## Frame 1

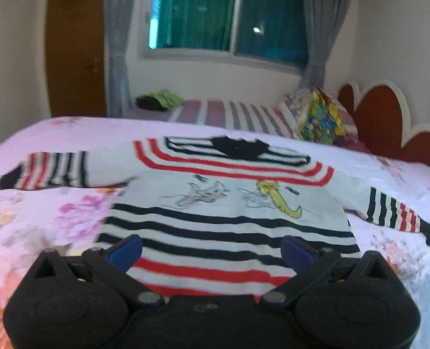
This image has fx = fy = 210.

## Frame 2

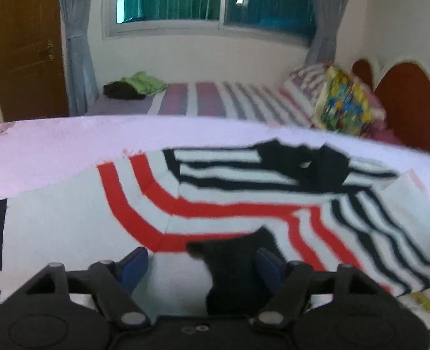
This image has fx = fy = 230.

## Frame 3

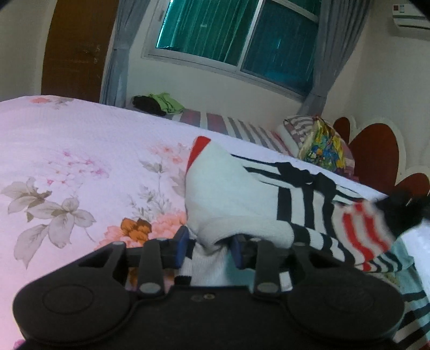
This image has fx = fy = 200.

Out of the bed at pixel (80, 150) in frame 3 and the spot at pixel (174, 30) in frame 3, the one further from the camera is the spot at pixel (174, 30) in frame 3.
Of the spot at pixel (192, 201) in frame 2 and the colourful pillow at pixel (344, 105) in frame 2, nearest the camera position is the spot at pixel (192, 201) in frame 2.
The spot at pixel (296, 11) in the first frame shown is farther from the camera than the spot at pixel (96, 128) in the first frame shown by 0.898 m.
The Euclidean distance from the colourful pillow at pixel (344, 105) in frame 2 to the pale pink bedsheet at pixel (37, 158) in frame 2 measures 1.369 m.
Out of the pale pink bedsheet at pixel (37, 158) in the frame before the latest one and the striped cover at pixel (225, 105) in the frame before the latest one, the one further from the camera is the striped cover.
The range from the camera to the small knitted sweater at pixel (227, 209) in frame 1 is 0.355 m.
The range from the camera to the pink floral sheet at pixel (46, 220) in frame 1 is 0.270 m.
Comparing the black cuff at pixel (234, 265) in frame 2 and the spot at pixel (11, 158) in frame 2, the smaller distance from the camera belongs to the black cuff at pixel (234, 265) in frame 2.
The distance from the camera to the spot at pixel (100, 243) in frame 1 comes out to 0.252 m.
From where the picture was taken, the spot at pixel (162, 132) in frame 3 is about 0.353 m away.
